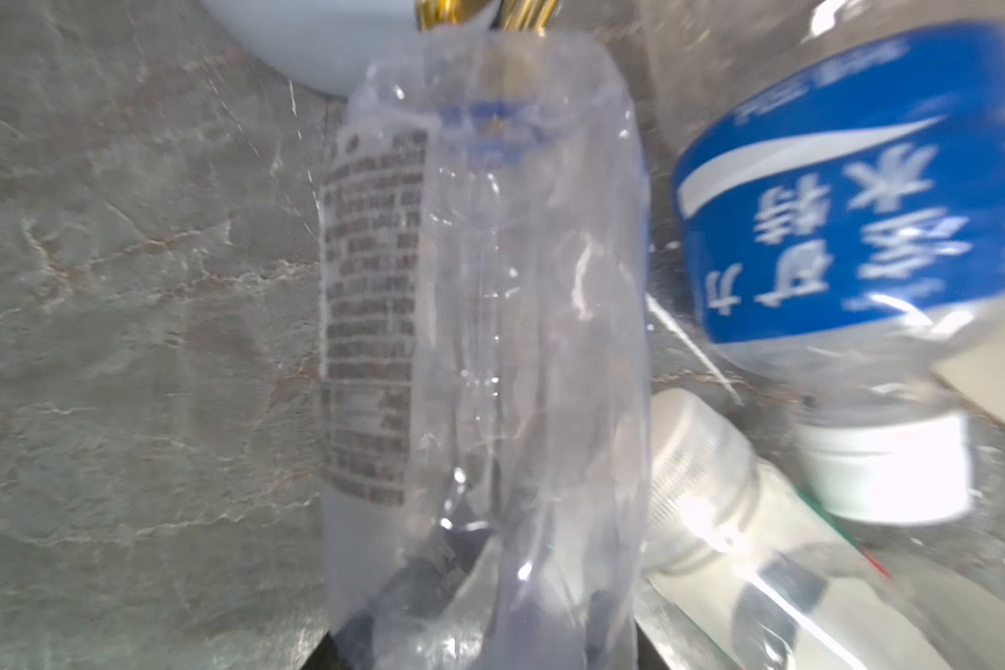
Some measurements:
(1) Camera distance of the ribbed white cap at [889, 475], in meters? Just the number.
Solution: 0.095
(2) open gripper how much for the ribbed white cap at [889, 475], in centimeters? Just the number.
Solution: 2.1
